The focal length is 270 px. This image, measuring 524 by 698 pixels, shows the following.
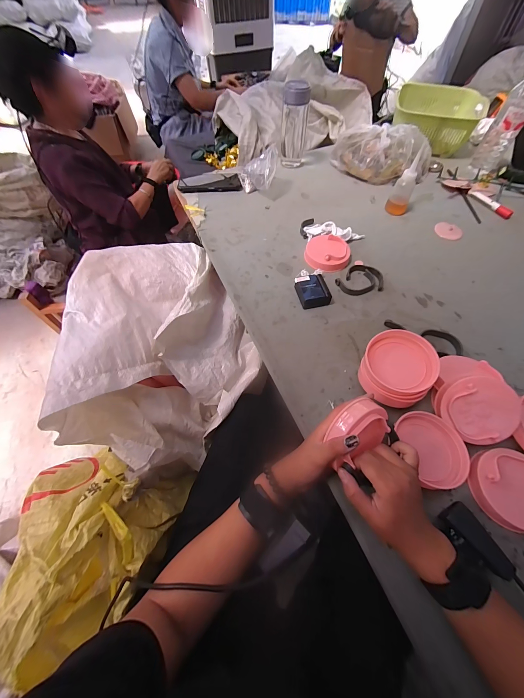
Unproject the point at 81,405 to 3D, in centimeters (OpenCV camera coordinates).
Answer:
(-29.9, 9.4, 44.3)

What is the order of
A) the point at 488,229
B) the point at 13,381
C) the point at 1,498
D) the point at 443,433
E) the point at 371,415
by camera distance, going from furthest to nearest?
1. the point at 13,381
2. the point at 1,498
3. the point at 488,229
4. the point at 443,433
5. the point at 371,415

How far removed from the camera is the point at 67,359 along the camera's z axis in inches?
16.92

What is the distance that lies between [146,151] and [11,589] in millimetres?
2642

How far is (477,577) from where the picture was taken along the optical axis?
0.872 feet

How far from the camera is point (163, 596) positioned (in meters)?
0.292

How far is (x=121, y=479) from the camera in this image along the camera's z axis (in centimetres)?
41.7

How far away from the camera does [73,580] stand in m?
0.368

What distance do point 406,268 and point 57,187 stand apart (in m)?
1.194

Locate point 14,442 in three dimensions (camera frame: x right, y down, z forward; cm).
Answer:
(-97.6, 36.7, 105.2)

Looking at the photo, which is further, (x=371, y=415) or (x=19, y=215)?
(x=19, y=215)

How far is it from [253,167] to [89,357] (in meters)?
0.605

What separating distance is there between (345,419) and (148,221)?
1.190 m

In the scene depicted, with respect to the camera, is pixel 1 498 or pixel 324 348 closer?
pixel 324 348

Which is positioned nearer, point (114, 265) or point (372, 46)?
point (114, 265)

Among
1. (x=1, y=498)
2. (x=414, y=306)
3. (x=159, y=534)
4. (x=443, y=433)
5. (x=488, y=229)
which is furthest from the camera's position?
(x=1, y=498)

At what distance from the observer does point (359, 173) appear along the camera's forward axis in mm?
732

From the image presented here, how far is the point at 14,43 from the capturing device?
81.0 centimetres

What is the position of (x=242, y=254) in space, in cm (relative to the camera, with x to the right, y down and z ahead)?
(-4.2, -21.0, 59.3)

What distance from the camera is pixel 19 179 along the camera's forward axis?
127.5 centimetres

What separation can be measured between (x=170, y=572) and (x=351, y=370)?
0.367m

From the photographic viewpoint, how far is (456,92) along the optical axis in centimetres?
82.9

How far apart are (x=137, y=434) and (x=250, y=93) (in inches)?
55.45
